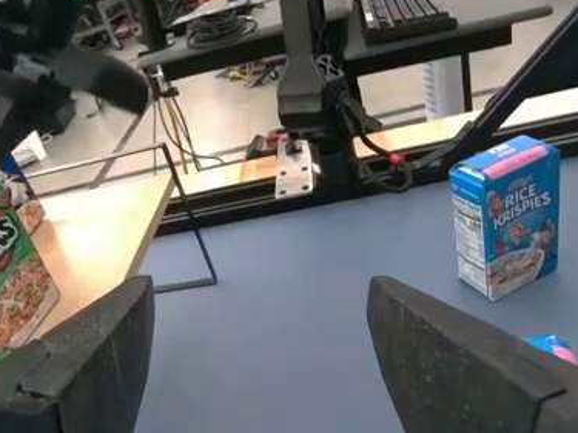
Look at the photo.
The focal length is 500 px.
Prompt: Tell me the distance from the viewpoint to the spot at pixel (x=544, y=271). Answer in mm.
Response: 480 mm

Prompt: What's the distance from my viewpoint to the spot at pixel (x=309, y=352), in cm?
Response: 46.4 cm

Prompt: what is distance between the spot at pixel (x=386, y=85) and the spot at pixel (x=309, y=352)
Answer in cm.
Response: 292.8 cm

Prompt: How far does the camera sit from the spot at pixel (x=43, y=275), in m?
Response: 0.343 m

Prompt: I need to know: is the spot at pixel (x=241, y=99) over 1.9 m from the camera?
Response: Yes

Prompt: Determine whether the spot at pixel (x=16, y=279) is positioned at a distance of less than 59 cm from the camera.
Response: Yes

